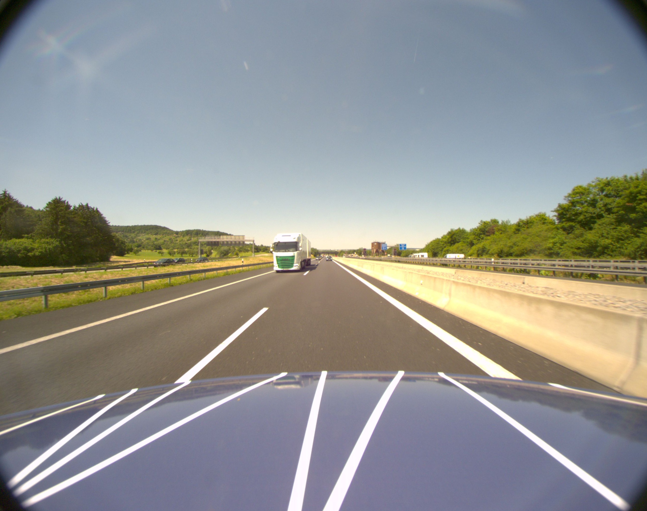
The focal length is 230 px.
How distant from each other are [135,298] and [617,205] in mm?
56534

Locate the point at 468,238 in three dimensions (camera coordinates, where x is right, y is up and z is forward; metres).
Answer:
(49.39, 6.80, 78.03)

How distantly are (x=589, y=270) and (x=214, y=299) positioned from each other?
2403 cm

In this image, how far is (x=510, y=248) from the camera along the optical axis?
51526 mm

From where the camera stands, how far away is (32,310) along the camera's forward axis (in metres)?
7.94

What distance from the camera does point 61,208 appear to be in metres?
54.2

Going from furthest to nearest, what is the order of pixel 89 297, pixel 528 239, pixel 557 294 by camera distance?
pixel 528 239
pixel 89 297
pixel 557 294

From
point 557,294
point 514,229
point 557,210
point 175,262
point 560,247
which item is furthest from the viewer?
point 514,229

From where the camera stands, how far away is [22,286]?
10480 millimetres

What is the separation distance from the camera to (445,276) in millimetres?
9961

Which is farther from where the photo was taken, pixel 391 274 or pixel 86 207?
pixel 86 207

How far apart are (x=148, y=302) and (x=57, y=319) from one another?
2441 millimetres

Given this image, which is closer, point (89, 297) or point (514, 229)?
point (89, 297)

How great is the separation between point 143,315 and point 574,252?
56.2 meters

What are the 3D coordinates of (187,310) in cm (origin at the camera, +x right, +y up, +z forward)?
(-444, -170, 735)

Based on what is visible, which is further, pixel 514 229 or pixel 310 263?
pixel 514 229

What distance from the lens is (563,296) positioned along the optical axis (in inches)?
214

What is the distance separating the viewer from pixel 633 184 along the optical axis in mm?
32223

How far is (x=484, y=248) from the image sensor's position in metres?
62.1

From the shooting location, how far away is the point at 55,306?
28.3ft

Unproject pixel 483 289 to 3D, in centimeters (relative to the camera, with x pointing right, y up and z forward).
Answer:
(448, -88, 639)

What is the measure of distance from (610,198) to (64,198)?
115 metres

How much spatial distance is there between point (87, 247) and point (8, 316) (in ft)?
287
